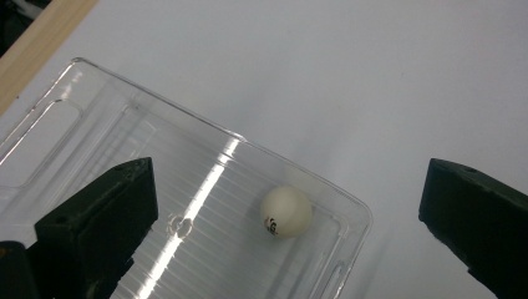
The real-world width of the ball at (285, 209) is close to 4 cm.
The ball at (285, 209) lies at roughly 20 cm from the camera.
